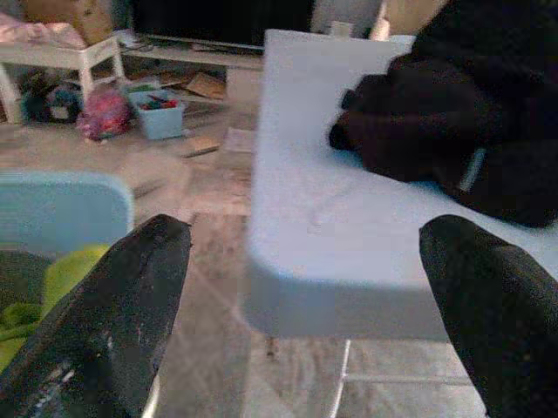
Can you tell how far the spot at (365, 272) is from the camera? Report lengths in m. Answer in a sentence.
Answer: The spot at (365, 272) is at a depth of 0.163 metres.
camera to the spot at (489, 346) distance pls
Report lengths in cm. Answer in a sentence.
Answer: Seen from the camera, the spot at (489, 346) lies at a depth of 7.1 centimetres.
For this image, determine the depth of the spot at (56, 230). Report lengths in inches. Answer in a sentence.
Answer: From the lens, the spot at (56, 230) is about 15.9 inches away.
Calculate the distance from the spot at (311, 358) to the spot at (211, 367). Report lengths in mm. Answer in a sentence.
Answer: The spot at (311, 358) and the spot at (211, 367) sit about 263 millimetres from each other.
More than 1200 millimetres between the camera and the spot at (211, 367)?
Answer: No.
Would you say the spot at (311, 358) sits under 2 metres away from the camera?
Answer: Yes.
